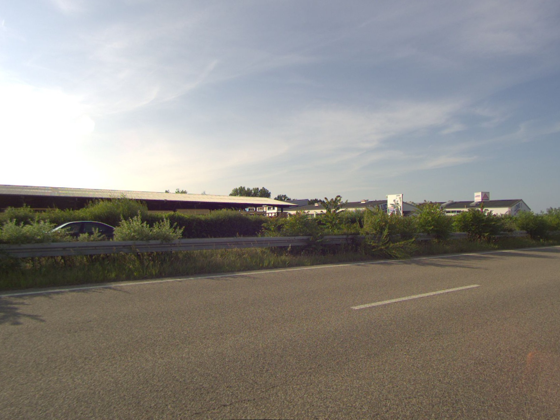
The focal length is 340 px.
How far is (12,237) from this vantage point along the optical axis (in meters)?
7.25

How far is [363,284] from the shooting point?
24.7 feet

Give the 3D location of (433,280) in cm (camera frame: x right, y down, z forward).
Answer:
(350, 155, 806)

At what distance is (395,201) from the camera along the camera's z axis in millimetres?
66527

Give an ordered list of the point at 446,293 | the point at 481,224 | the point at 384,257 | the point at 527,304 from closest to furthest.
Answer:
the point at 527,304 < the point at 446,293 < the point at 384,257 < the point at 481,224

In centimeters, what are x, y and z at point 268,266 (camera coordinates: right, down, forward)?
(-32, 151, 954)

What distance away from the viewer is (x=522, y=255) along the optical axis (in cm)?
1383

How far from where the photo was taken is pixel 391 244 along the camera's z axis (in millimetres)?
13526

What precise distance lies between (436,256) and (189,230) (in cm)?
2363

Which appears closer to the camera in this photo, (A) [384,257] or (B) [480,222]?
(A) [384,257]

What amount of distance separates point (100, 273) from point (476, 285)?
8.26 metres

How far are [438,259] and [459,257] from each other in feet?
3.81

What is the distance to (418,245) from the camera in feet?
47.1

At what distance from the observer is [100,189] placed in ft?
206

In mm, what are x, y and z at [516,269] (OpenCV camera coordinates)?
(6745, 1630, 10226)

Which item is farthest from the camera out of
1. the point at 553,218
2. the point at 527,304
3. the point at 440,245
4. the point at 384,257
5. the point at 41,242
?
the point at 553,218

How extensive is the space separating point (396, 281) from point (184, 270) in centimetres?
499

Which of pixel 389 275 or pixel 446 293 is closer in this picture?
pixel 446 293

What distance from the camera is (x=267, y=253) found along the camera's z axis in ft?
35.5

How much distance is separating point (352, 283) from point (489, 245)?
1304cm

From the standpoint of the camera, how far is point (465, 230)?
1798cm

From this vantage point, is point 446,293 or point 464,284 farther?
point 464,284

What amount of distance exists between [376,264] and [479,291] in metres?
3.38
